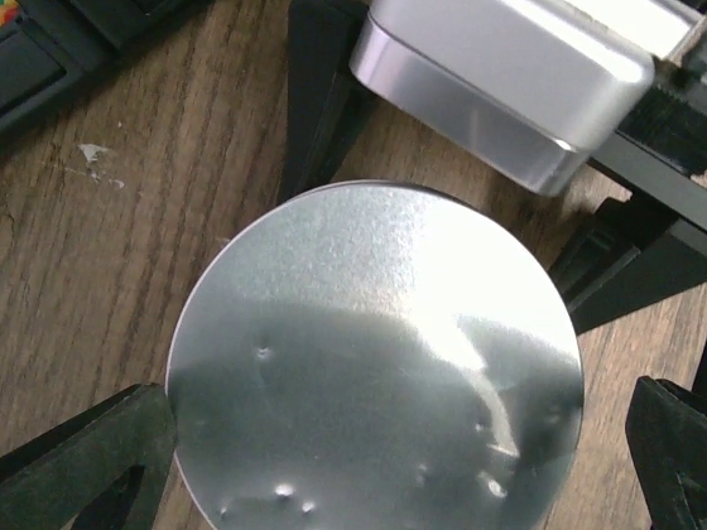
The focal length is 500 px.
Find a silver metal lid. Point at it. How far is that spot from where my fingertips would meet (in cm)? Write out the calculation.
Where the fingertips would meet: pixel (400, 411), depth ≈ 9.5 cm
Silver metal lid: pixel (374, 365), depth ≈ 9.6 cm
Ahead = object depth - fingertip depth = 9.6 - 9.5 = 0.1 cm
Right of the fingertips ≈ -0.5 cm
Down from the fingertips ≈ -0.9 cm
Distance = √(ahead² + right² + down²) = √(0.1² + (-0.5)² + (-0.9)²) = 1.0 cm
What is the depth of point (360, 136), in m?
0.20
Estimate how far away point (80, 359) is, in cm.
19.4
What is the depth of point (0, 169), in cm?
19.3
